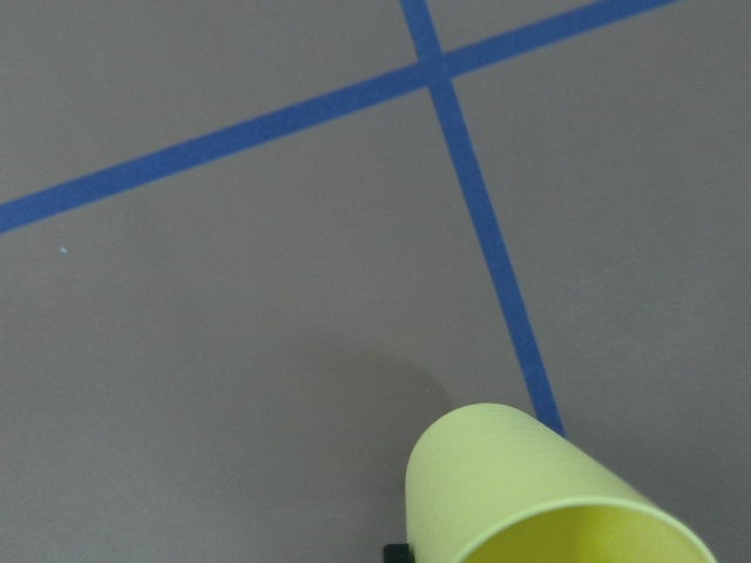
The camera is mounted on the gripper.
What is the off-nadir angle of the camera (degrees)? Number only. 8
